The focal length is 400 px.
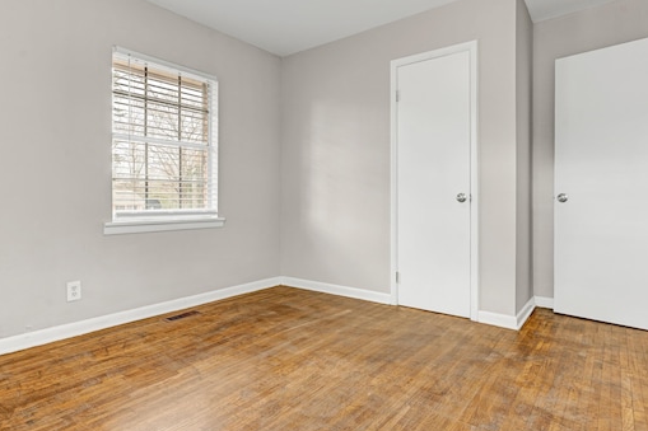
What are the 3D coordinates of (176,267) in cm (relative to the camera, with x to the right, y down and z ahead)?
(-126, 44, 346)

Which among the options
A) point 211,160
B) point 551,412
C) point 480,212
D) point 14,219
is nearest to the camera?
point 551,412

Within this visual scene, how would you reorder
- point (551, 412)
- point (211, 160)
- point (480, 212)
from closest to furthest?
point (551, 412) → point (480, 212) → point (211, 160)

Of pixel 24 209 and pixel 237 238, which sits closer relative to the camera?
pixel 24 209

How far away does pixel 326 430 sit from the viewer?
1.64 metres

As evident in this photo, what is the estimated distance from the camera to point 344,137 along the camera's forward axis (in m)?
3.90

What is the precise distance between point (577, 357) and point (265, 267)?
115 inches

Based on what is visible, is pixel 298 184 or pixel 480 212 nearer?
pixel 480 212

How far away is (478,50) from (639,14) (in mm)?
1269

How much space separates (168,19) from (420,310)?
3242mm

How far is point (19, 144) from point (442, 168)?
2.97 metres

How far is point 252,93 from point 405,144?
66.8 inches

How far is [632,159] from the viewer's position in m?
2.84

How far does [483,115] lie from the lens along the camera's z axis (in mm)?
3014

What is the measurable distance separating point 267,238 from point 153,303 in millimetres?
1360

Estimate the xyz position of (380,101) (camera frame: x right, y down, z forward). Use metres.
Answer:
(0.52, -1.06, 3.63)

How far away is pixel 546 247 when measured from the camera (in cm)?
341

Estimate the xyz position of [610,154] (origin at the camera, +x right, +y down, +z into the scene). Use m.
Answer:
(2.18, -0.47, 2.93)

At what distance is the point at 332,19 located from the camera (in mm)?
3499

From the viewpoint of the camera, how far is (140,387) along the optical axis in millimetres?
2061

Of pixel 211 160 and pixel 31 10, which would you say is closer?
pixel 31 10

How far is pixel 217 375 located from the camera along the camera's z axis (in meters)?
2.18

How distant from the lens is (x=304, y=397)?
1.92 meters
